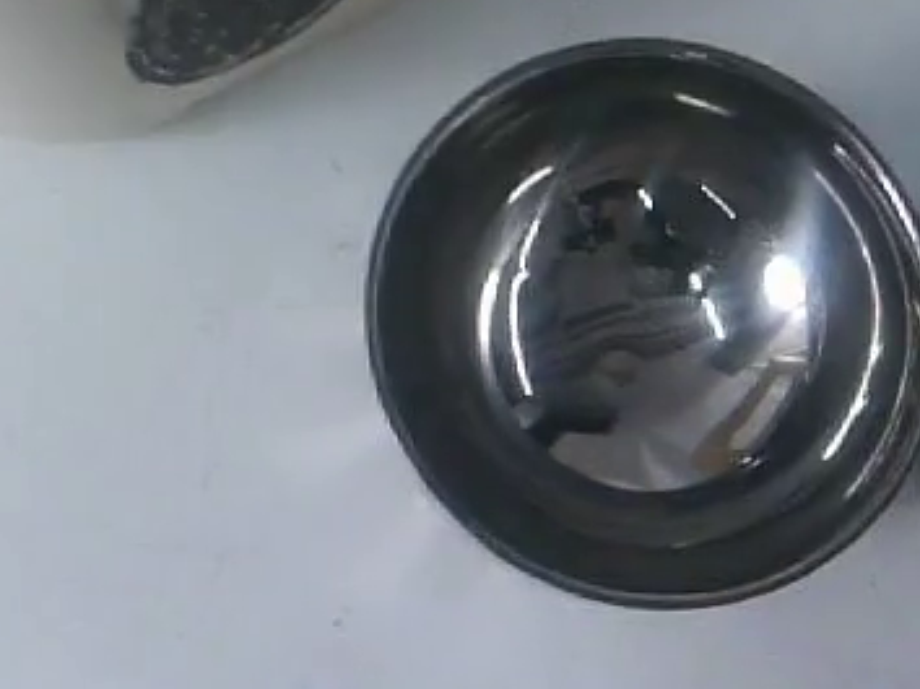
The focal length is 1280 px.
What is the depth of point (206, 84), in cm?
29.0
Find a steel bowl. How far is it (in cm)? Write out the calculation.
Pixel: (658, 315)
Edge pixels: (656, 42), (656, 607)
Span in pixels = 607 - 42 = 565 px
Real span: about 11.5 cm
Depth = focal length * real span / span in pixels = 1280 * 11.5 / 565 = 26.1 cm
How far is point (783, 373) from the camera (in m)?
0.28
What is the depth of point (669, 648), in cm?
30.4
